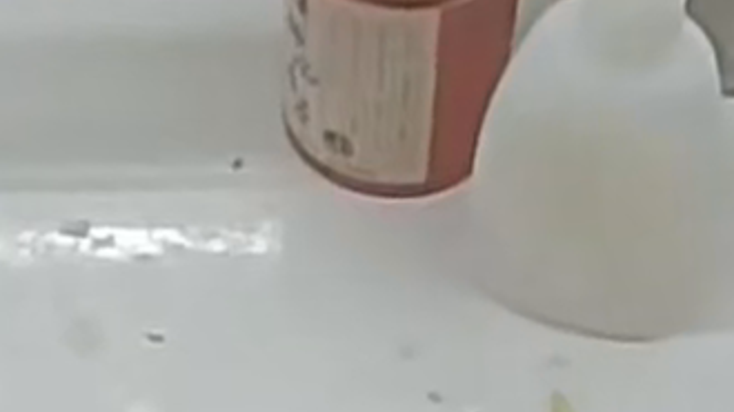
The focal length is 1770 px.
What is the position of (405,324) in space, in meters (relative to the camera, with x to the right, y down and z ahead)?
(0.007, 0.022, 0.331)

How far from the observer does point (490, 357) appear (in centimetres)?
32.8

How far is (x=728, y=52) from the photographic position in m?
0.369

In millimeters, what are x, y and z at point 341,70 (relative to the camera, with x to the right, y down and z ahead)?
(-5, -25, 329)

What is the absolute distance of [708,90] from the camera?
296mm

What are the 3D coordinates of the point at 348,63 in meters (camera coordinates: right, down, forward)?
(-0.003, -0.026, 0.327)

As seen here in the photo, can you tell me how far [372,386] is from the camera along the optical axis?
323mm

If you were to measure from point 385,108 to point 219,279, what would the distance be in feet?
0.150

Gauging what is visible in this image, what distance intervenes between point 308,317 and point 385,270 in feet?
0.059

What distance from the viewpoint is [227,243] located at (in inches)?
13.52

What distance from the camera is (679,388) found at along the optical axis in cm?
32.6

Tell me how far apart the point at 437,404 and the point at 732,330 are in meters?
0.059

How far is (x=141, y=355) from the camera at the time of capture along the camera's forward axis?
1.073ft

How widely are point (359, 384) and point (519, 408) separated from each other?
30 millimetres

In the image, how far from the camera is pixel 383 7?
31.5cm

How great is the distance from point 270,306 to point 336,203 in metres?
0.027

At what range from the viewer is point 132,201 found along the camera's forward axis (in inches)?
13.78

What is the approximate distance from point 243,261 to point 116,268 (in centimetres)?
2.4
